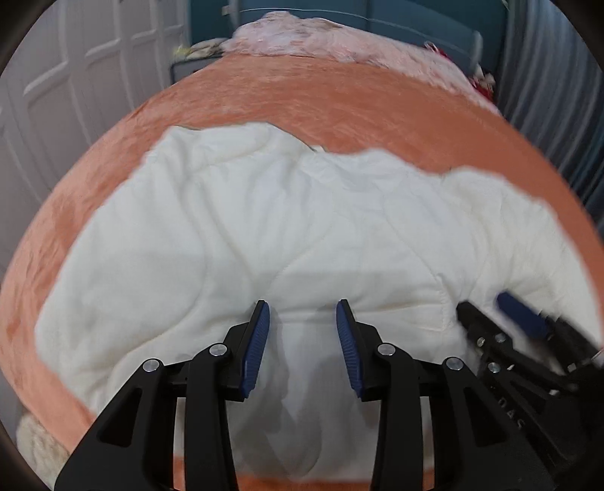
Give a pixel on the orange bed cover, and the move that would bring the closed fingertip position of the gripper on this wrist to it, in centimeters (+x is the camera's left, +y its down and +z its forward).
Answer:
(339, 105), offset (-7.7, -32.3, 28.4)

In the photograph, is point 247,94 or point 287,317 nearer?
point 287,317

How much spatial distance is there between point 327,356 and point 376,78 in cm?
94.8

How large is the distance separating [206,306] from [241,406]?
5.4 cm

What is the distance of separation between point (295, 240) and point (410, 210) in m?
0.095

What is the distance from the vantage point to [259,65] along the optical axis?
696 millimetres

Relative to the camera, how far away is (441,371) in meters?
0.061

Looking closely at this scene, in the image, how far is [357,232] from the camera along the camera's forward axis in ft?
0.485

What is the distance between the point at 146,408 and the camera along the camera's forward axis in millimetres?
42

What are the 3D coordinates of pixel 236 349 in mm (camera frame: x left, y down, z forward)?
(24, 38, 77)

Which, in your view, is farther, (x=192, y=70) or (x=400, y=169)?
(x=192, y=70)

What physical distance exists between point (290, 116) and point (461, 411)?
42.1 centimetres

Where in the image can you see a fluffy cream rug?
(34,445)

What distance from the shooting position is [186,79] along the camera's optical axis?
55.7cm

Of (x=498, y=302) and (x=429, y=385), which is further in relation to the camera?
(x=498, y=302)

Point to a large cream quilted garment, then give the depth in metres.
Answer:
[286, 234], 0.144 metres

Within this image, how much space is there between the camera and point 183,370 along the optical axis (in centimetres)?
6.7

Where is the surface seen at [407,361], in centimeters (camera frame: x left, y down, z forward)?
(-3.6, 4.0, 6.7)

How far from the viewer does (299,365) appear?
107 millimetres

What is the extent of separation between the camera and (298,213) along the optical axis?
15.3cm
